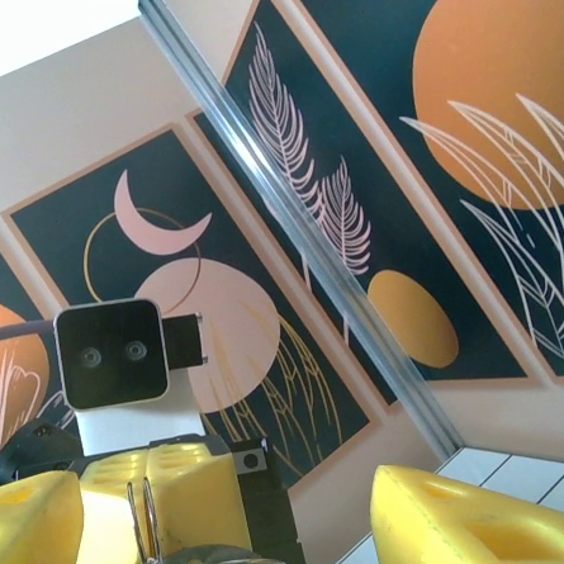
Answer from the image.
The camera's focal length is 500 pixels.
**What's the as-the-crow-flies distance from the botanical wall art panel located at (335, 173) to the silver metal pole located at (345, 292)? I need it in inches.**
8.5 in

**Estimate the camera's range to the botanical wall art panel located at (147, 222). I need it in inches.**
32.6 in

